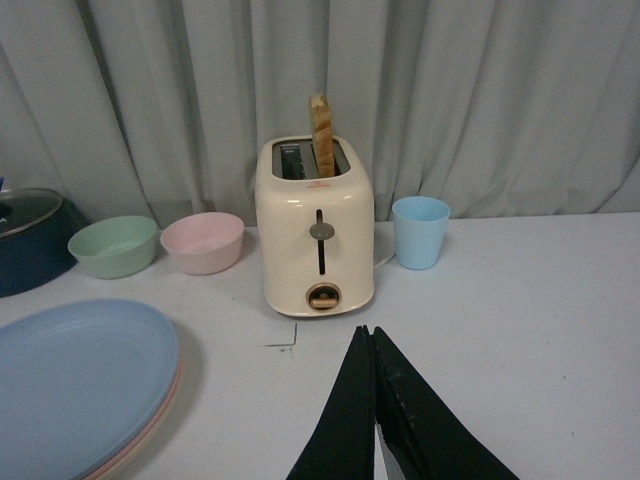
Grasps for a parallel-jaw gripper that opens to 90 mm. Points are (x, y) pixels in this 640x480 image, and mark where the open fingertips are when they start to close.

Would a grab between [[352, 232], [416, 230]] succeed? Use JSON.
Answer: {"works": false, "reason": "blocked"}

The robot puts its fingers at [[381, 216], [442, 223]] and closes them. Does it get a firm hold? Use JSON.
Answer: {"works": false, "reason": "finger_hits_object"}

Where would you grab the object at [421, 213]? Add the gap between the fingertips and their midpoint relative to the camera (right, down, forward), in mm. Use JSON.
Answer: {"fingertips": [[385, 223], [451, 230]], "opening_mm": 90, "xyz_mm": [135, -25, 552]}

